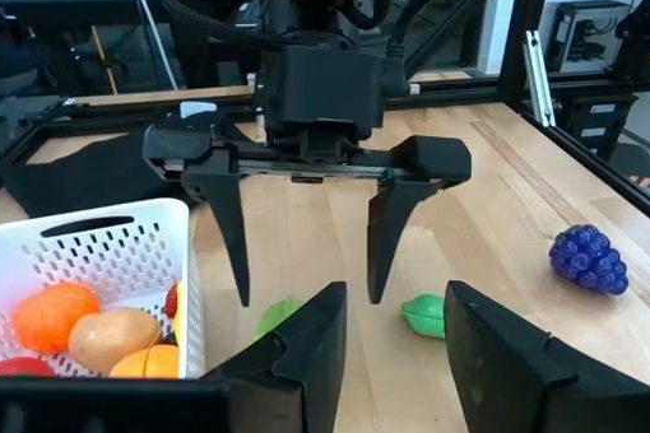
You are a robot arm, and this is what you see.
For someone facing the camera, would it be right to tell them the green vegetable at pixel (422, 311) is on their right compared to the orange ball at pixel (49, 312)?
no

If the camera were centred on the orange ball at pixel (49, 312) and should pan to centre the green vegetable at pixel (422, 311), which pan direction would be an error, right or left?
left

